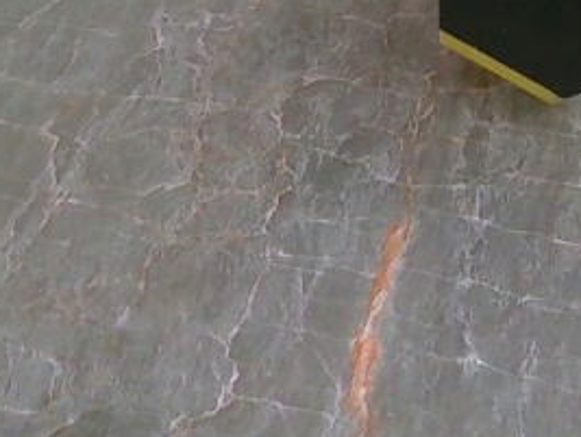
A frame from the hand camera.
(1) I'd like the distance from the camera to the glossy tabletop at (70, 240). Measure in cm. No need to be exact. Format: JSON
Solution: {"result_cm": 22}
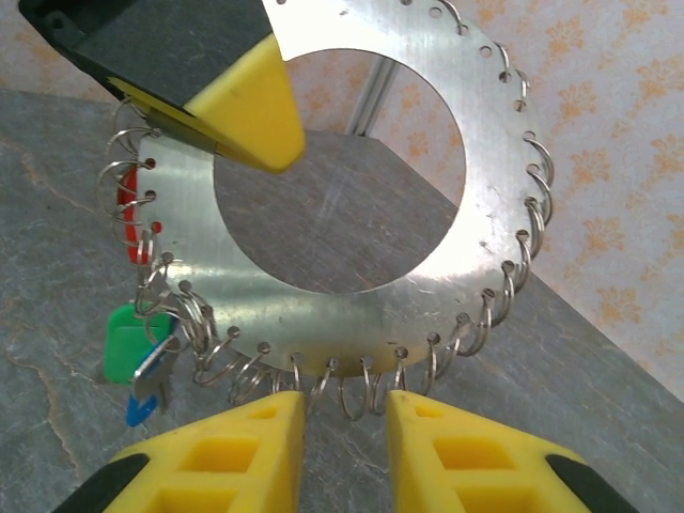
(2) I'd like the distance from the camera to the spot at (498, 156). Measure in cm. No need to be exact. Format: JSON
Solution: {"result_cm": 14}
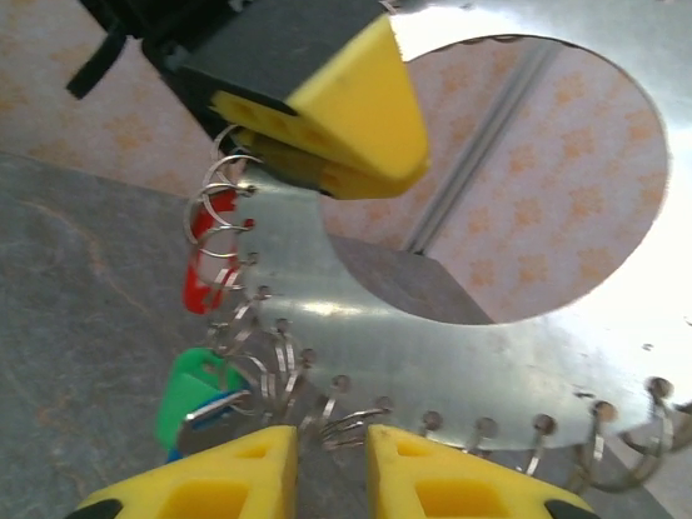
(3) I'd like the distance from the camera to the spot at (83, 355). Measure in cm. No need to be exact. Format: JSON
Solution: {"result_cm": 34}
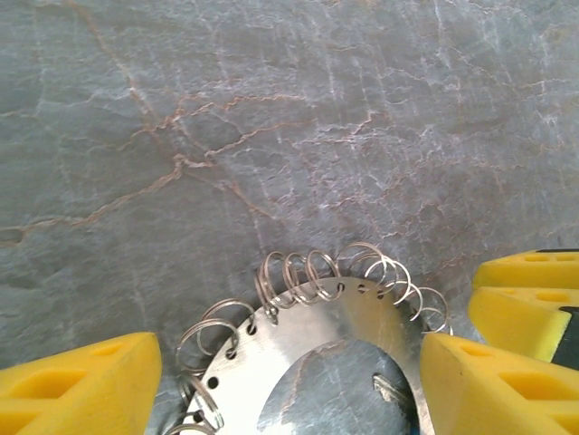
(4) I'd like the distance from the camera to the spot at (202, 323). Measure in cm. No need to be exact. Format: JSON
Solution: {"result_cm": 13}
